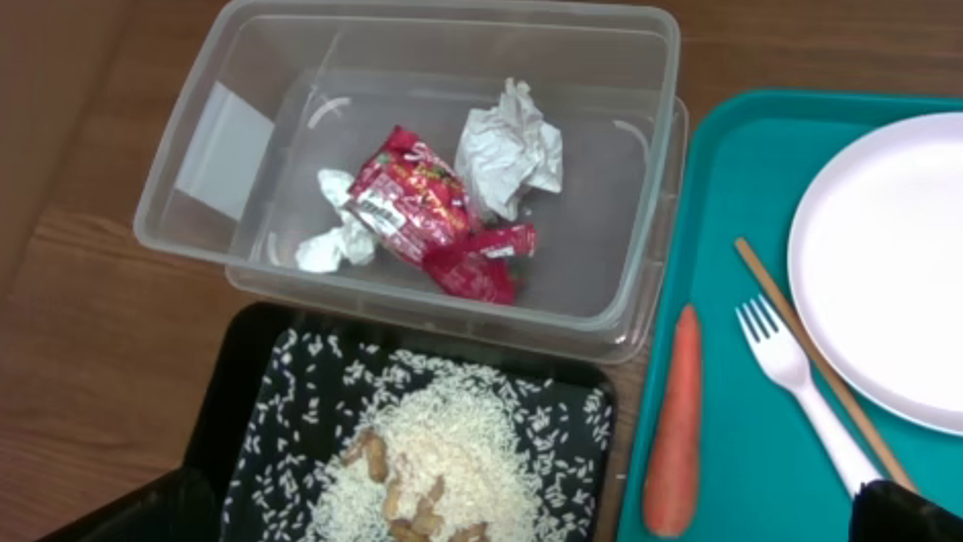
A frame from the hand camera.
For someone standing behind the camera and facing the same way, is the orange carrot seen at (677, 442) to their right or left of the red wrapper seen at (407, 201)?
right
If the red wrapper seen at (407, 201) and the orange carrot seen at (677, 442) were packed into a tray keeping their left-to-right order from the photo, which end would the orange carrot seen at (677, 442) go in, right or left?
right
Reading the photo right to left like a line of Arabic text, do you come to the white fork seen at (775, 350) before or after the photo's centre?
before
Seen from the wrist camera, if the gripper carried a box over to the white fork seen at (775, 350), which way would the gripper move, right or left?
right
